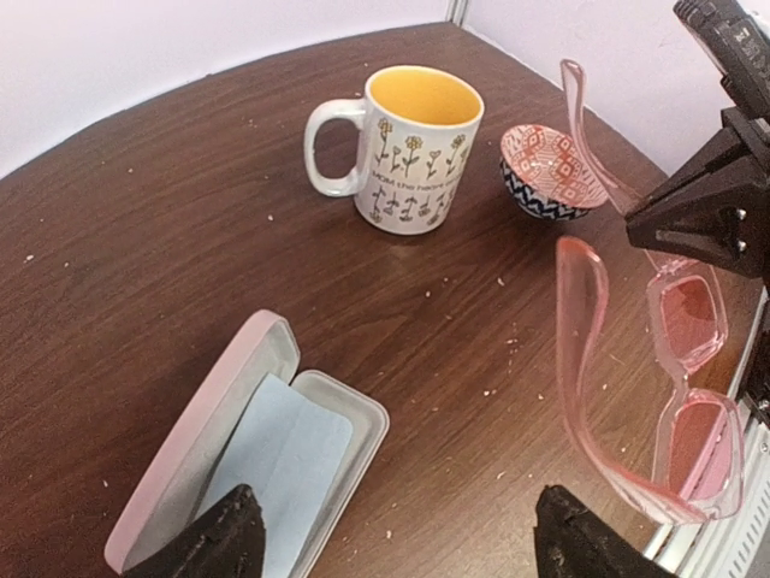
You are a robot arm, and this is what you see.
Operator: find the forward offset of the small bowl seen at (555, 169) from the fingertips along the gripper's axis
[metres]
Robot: approximately 0.364 m
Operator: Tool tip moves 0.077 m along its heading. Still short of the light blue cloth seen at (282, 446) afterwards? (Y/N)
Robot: Y
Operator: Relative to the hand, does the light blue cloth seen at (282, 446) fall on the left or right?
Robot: left
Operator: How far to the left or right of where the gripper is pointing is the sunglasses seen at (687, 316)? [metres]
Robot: 0.155 m right
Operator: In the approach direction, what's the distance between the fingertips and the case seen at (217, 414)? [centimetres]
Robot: approximately 7.7 cm
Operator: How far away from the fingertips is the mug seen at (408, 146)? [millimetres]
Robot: approximately 228 mm
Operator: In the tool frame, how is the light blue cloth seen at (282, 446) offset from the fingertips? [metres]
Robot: 0.073 m left; 0.092 m down; 0.113 m forward
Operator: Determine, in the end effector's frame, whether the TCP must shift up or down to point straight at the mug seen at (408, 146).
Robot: up
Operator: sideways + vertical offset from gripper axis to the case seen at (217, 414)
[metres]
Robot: 0.089 m left; 0.038 m down
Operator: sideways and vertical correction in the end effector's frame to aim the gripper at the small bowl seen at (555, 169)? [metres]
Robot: 0.169 m right; 0.052 m up
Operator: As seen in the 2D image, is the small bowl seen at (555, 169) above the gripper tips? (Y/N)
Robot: Y
